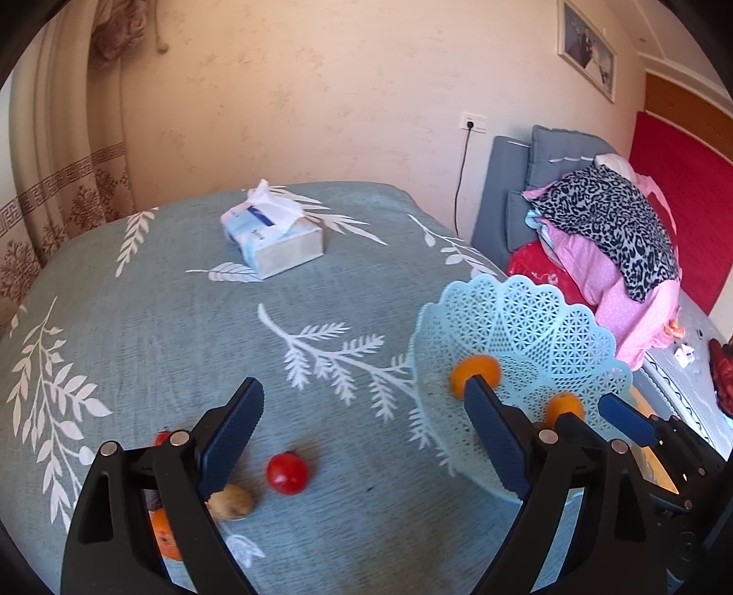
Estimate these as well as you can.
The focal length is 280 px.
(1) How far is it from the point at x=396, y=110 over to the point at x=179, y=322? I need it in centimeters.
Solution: around 114.9 cm
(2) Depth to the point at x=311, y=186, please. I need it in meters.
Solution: around 0.489 m
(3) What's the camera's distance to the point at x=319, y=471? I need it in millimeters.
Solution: around 168 mm
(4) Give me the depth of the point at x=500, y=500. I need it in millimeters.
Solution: around 150 mm
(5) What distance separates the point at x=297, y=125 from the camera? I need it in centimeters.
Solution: around 88.9 cm
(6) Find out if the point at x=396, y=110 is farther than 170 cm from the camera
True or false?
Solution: false
